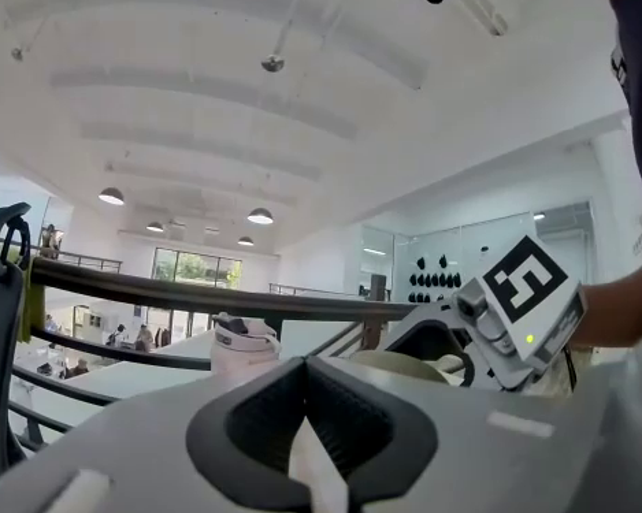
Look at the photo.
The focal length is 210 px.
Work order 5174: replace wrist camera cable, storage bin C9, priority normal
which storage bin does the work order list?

The work order lists storage bin C9.

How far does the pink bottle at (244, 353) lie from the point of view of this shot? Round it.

0.2 meters.

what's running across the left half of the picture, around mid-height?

a dark curved railing

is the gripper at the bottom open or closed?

looks closed at the far tips

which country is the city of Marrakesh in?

Morocco

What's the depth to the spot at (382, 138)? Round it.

2.8 meters.

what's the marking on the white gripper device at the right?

It has a black and white square marker pattern, like a fiducial tag.

